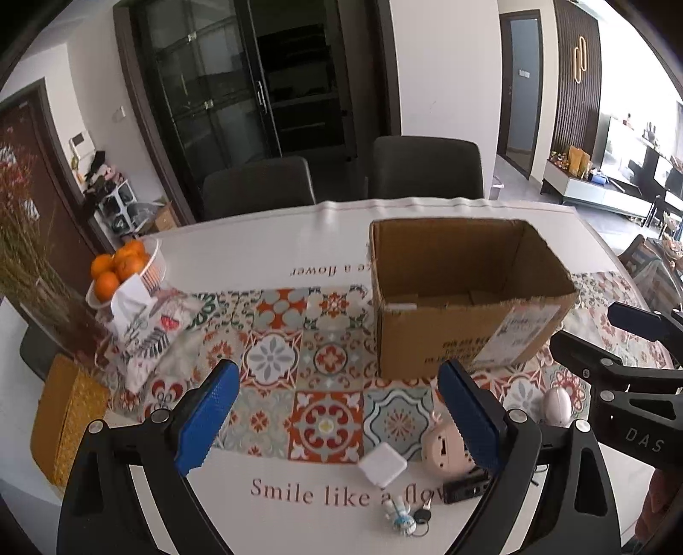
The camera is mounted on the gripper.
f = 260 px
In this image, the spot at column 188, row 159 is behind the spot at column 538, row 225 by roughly 3 ft.
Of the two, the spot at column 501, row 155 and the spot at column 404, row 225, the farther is the spot at column 501, row 155.
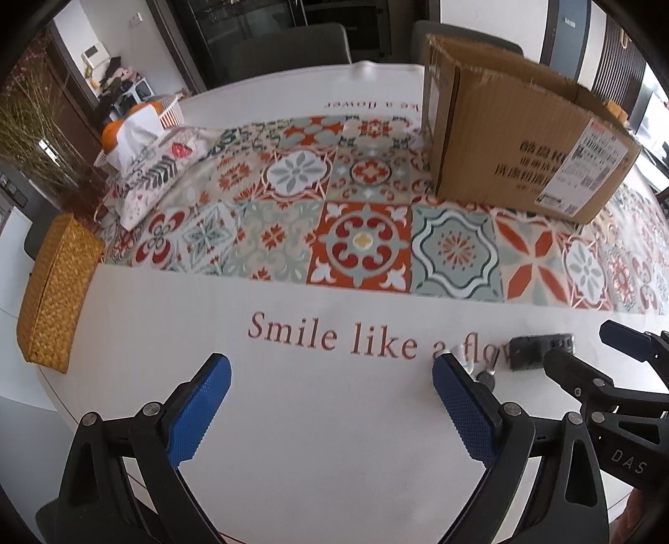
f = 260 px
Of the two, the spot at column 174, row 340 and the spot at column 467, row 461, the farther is the spot at column 174, row 340.
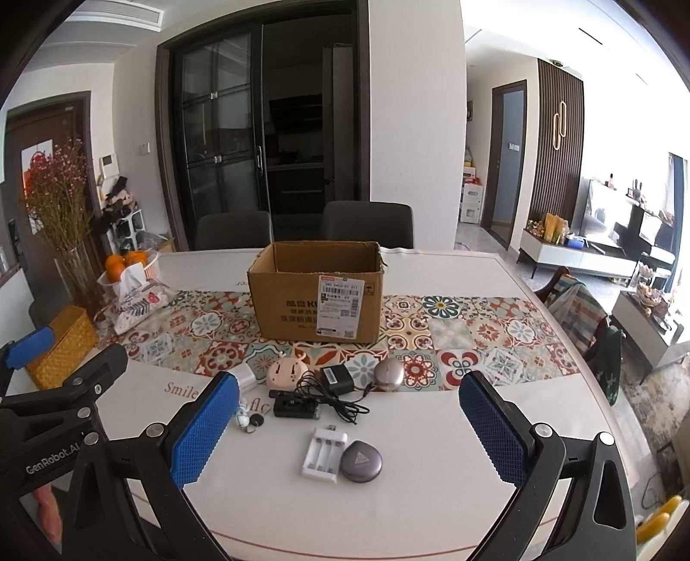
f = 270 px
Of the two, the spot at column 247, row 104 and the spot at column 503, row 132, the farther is the spot at column 503, row 132.
